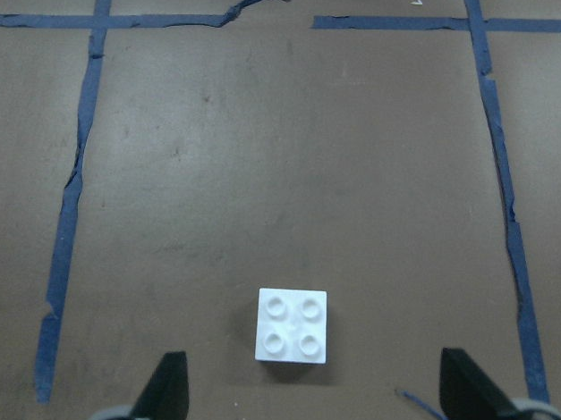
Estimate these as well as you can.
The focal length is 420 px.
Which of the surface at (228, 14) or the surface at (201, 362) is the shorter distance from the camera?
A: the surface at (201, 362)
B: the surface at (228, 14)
A

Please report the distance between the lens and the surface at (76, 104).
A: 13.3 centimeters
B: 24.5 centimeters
B

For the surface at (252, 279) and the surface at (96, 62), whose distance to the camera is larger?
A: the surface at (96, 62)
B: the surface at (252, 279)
A

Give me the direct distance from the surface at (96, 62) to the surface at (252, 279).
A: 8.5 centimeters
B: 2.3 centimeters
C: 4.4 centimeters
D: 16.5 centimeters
D

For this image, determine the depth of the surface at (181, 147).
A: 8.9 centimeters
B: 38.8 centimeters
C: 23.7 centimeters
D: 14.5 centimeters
C

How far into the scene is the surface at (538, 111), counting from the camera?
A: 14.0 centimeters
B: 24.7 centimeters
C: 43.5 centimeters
B

